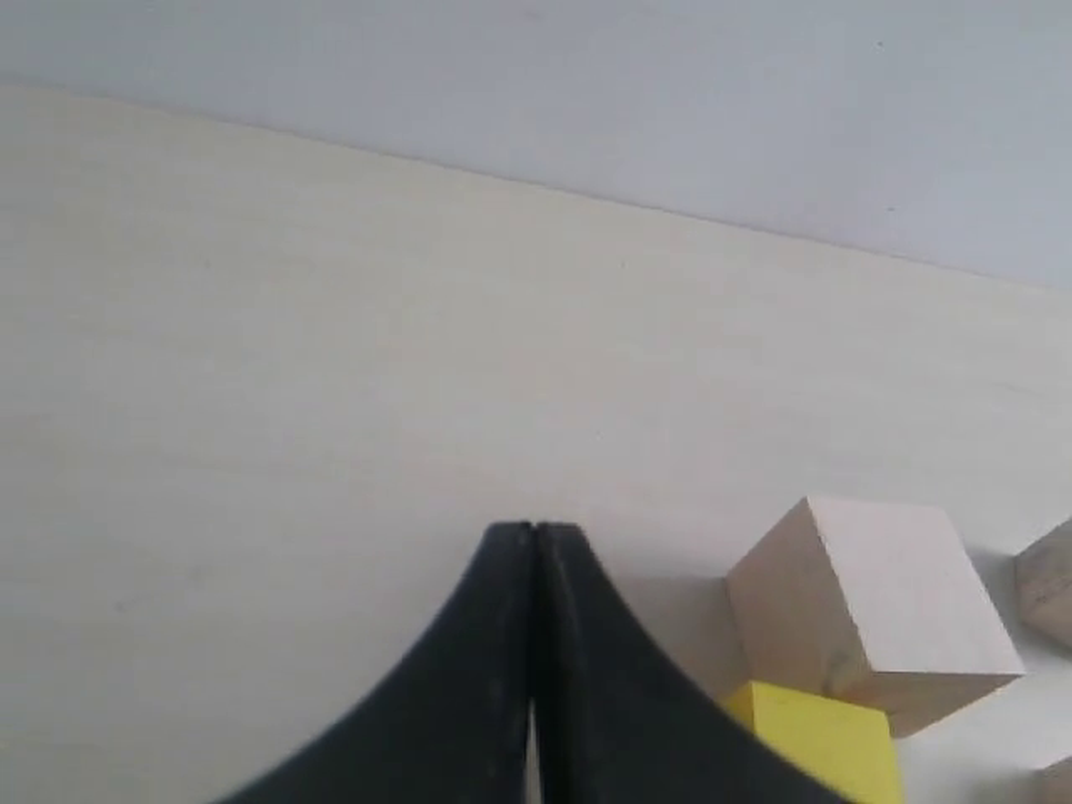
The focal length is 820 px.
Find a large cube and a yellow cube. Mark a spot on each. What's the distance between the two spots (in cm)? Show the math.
Large cube: at (861, 602), depth ≈ 33.8 cm
Yellow cube: at (840, 741), depth ≈ 31.5 cm
Gap across the image ≈ 4.9 cm
Depth gap = 33.8 - 31.5 = 2.3 cm
Distance = √(gap across the image² + depth gap²) = √(4.9² + 2.3²) = 5.4 cm
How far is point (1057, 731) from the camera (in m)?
0.43
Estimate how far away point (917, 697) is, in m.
0.35
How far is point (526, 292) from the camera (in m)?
0.53
